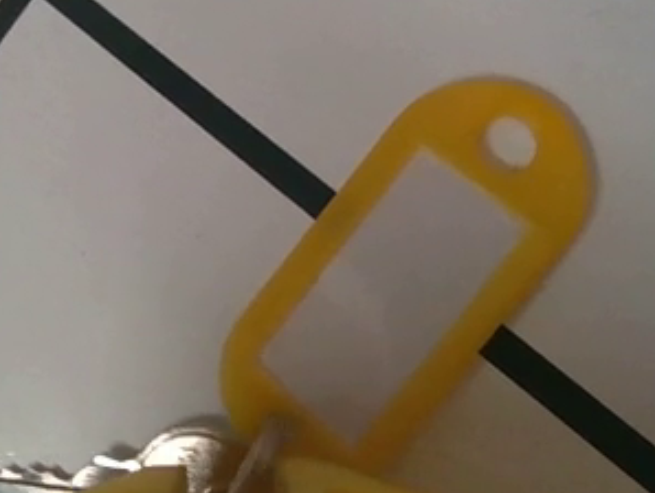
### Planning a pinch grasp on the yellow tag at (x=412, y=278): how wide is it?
2 centimeters

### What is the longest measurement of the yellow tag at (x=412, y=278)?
5 centimeters

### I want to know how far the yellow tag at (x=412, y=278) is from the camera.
9 centimeters

